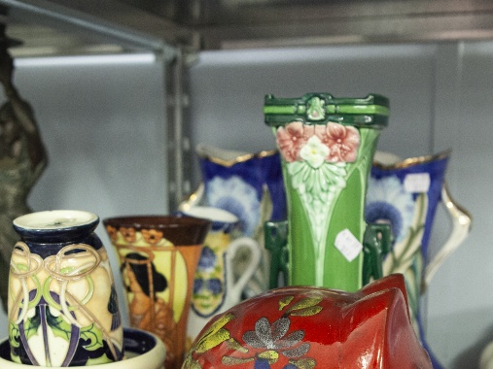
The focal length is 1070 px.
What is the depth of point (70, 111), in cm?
138.4
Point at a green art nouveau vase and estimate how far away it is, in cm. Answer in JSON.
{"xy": [326, 190], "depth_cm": 99.6}
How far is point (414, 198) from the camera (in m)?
1.111
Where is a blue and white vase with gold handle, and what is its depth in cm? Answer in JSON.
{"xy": [414, 224], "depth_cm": 111.5}
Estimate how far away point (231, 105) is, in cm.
131.9
